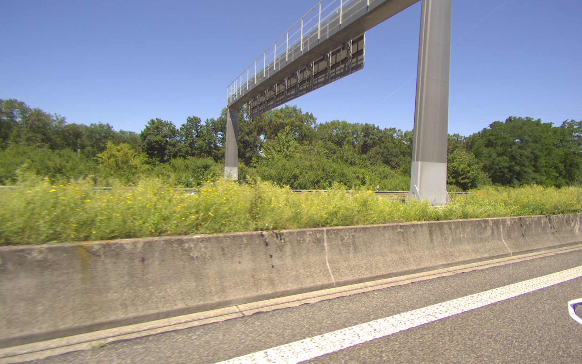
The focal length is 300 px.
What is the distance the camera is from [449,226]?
614 cm

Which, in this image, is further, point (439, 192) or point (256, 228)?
point (439, 192)

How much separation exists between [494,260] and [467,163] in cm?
4615

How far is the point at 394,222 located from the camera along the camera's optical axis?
17.6 feet

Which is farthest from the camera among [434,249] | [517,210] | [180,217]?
[517,210]

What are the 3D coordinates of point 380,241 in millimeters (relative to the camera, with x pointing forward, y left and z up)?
(5167, -1510, -954)

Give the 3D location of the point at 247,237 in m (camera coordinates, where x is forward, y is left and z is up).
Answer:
(4.01, 0.61, -0.69)

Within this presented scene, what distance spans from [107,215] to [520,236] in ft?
29.0

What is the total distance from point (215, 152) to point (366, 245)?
62294 mm

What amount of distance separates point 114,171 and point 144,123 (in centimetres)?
4093

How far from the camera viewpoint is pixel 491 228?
22.6 ft

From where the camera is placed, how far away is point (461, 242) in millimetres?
6198

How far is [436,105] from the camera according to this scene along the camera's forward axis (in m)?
8.10

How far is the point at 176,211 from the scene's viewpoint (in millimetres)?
3960

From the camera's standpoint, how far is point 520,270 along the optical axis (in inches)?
218

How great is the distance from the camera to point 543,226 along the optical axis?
8.10m

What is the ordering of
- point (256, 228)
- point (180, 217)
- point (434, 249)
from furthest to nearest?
point (434, 249), point (256, 228), point (180, 217)

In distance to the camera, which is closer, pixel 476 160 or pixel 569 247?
pixel 569 247

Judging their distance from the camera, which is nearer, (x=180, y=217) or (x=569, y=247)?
(x=180, y=217)

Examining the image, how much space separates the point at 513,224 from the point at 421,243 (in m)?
3.40

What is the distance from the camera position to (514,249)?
7.05 metres

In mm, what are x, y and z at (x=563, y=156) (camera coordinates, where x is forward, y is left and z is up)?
(61243, -55395, 5522)

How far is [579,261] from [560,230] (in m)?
3.01
